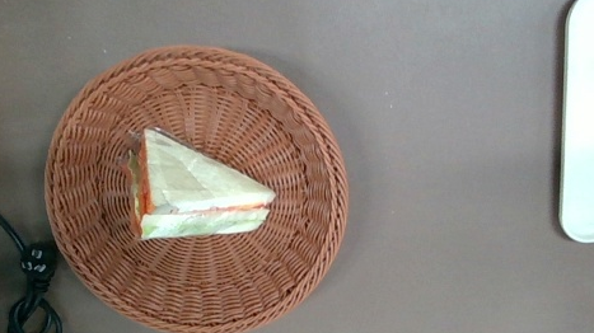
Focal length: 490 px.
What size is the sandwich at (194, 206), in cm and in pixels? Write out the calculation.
Physical size ≈ 12.1 cm
Opposite edges: (131, 174), (243, 232)
Size in the image = √((243 - 131)² + (232 - 174)²) = 126 px
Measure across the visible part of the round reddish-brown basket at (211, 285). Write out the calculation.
Physical size ≈ 28.9 cm
Opposite edges: (46, 190), (346, 190)
Size in the image = 346 - 46 = 300 px
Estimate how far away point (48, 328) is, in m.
0.562
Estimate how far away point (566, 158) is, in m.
0.520
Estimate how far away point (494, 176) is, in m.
0.530
